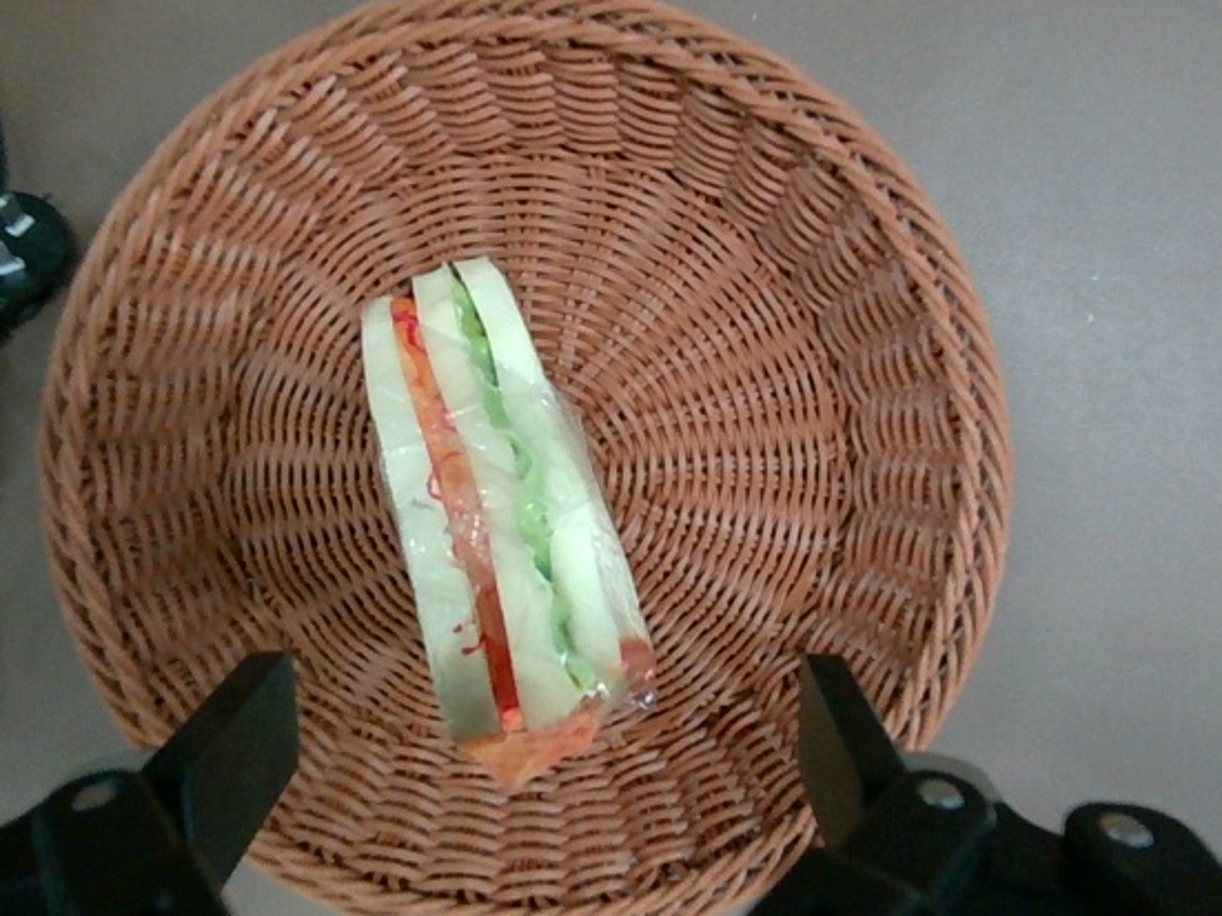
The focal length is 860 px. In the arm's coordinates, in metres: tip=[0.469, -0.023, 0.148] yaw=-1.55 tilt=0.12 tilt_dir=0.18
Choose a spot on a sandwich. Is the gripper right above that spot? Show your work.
Sandwich: pixel (495, 515)
Where the gripper would land: (569, 608)
Error right in the image ≈ -0.021 m
Error up in the image ≈ 0.020 m
Image right, in the arm's axes = (cos(yaw), sin(yaw)) = (cos(-1.55), sin(-1.55)) = (0.021, -1.000)
Image up, in the arm's axes = (-sin(yaw), cos(yaw)) = (1.000, 0.021)
Move = error right × image right + error up × image up = -0.021 × (0.021, -1.000) + 0.020 × (1.000, 0.021) = (0.020, 0.021) m
Goal = tip + move = (0.469, -0.023) + (0.020, 0.021) = (0.489, -0.002) m
Distance to move = √(0.020² + 0.021²) = 0.029 m
Lined up (within 0.02 m)? 0.029 ≥ 0.02, so no
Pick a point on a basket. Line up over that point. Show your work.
Basket: pixel (834, 296)
Where the gripper would land: (569, 608)
Error right in the image ≈ 0.082 m
Error up in the image ≈ 0.079 m
Image right, in the arm's axes = (cos(yaw), sin(yaw)) = (cos(-1.55), sin(-1.55)) = (0.021, -1.000)
Image up, in the arm's axes = (-sin(yaw), cos(yaw)) = (1.000, 0.021)
Move = error right × image right + error up × image up = 0.082 × (0.021, -1.000) + 0.079 × (1.000, 0.021) = (0.081, -0.080) m
Goal = tip + move = (0.469, -0.023) + (0.081, -0.080) = (0.550, -0.103) m
Distance to move = √(0.081² + (-0.080)²) = 0.114 m
Lined up before the move (within 0.02 m)? 0.114 ≥ 0.02, so no
